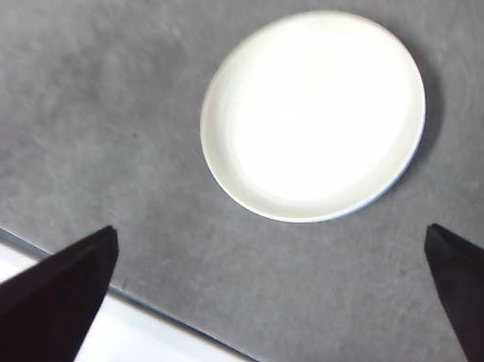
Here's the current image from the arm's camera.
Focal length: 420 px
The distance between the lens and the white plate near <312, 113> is 40.0 cm.
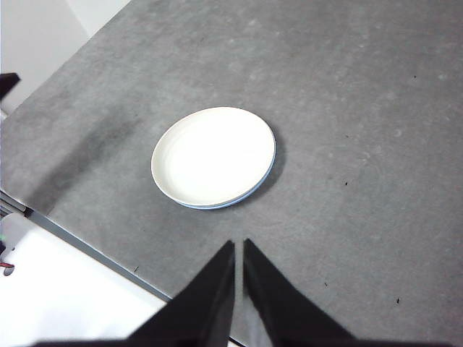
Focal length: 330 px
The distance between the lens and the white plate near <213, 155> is 54.8 cm.
